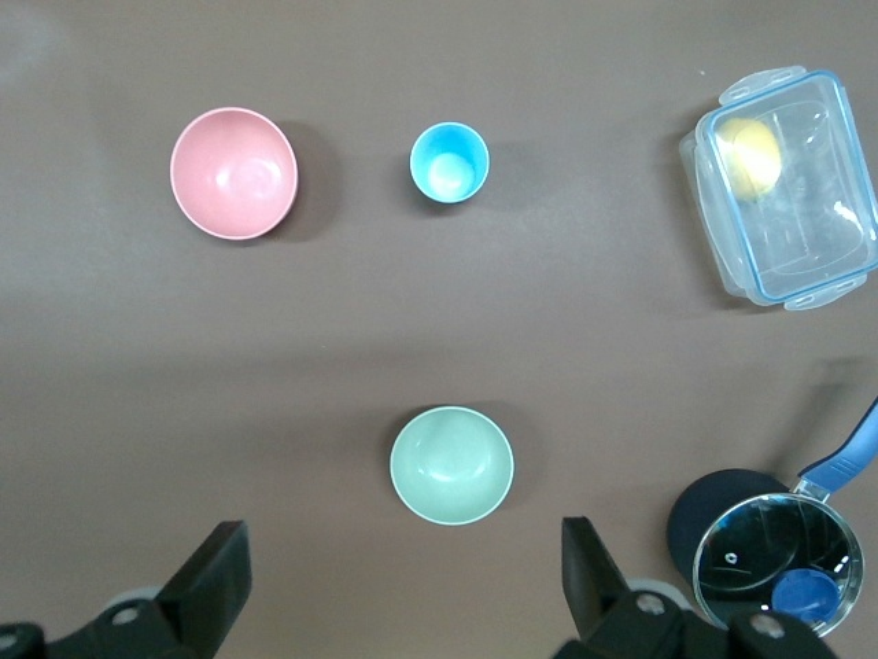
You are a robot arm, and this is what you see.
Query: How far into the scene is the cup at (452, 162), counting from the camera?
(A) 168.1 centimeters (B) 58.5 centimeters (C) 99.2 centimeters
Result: B
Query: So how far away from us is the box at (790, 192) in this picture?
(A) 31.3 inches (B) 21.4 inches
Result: B
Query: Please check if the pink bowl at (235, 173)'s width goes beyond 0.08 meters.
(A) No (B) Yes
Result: B
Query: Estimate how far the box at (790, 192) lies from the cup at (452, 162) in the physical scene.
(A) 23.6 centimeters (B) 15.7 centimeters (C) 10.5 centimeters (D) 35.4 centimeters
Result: D
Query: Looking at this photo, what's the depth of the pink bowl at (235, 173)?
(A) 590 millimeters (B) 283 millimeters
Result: A
